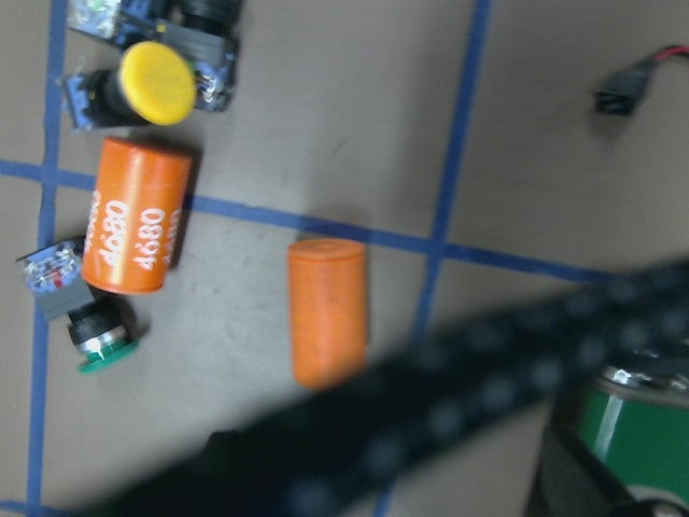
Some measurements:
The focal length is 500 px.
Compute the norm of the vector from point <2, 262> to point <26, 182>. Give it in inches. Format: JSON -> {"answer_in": 2}
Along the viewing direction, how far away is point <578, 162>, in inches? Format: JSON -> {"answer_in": 12}
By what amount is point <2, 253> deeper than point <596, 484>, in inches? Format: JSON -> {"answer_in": 8}
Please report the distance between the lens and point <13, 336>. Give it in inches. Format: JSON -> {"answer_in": 13}
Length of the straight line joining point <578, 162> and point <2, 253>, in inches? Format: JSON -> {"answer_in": 14}
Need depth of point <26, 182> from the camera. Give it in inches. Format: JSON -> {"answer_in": 12}
